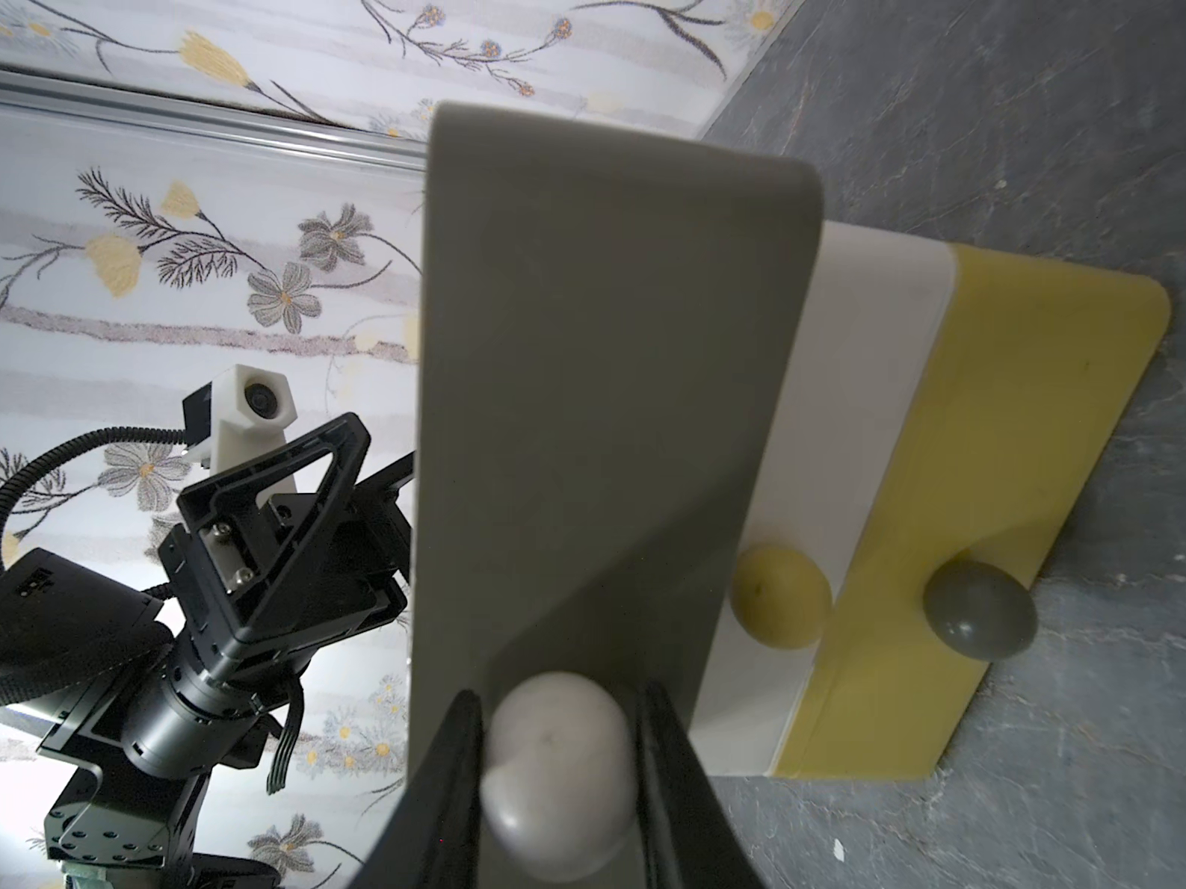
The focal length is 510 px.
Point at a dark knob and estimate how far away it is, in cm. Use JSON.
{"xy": [980, 611], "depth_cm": 15.8}
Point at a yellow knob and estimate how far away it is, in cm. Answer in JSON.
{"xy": [781, 595], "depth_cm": 14.8}
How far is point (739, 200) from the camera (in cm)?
7.7
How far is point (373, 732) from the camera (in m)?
0.764
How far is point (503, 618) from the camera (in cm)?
9.3
